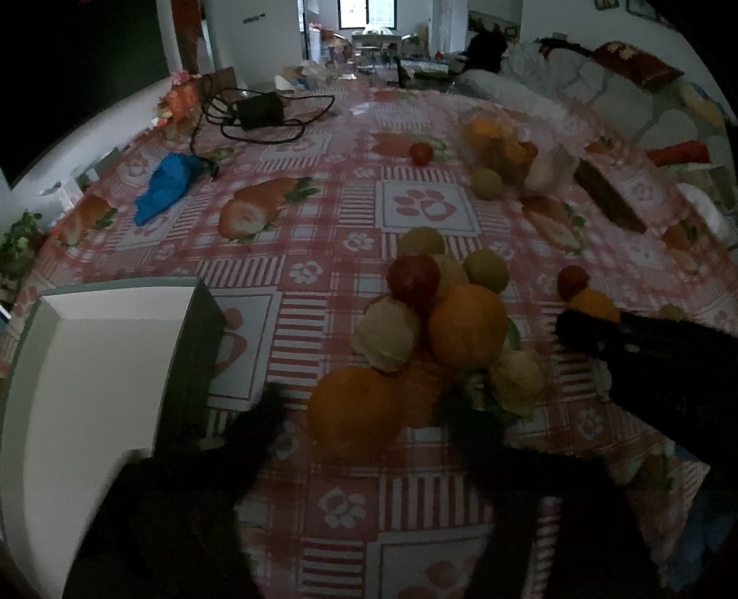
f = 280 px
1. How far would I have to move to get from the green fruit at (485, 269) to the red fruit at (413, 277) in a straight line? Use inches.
1.9 in.
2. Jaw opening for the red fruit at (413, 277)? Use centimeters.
2.2 cm.
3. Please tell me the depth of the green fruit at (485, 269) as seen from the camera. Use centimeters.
13.8 cm.
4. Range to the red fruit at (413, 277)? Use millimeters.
116 mm.
